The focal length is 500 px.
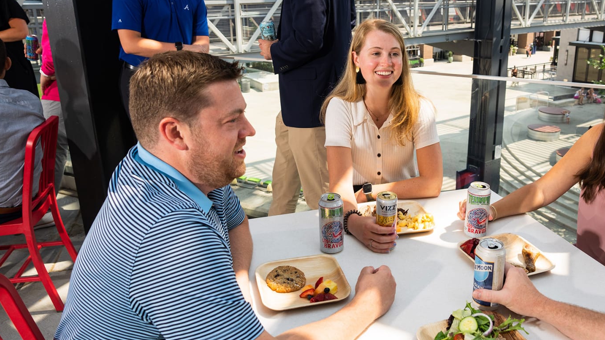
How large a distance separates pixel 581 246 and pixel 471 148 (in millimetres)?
1994

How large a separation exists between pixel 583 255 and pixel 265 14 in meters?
9.72

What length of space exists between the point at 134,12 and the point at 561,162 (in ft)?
7.77

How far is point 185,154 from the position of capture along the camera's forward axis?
3.94 ft

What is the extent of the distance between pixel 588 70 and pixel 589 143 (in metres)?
18.7

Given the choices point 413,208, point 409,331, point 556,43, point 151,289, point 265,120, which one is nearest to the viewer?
point 151,289

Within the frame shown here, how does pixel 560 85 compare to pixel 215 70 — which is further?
pixel 560 85

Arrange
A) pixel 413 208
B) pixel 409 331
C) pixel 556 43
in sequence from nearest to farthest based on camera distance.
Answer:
pixel 409 331 < pixel 413 208 < pixel 556 43

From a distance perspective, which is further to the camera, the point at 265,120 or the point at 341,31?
the point at 265,120

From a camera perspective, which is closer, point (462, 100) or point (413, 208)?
point (413, 208)

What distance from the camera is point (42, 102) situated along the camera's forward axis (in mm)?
3993

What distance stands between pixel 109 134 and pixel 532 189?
8.41 feet

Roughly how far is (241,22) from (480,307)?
30.3ft

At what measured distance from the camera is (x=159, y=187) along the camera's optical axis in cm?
113

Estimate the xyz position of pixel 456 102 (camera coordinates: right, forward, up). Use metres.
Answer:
(1.14, 3.53, 0.50)

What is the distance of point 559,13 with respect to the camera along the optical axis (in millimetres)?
15362

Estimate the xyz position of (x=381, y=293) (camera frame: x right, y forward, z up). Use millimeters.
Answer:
(216, 1334, -331)

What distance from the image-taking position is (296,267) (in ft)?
5.11

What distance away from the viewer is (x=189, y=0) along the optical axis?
3.14 meters

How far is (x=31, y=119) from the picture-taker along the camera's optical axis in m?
2.76

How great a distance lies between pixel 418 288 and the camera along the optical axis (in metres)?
1.45

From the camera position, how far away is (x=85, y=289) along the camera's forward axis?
116 cm

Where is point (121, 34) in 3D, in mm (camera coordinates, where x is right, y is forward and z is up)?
(-997, 2909, 764)
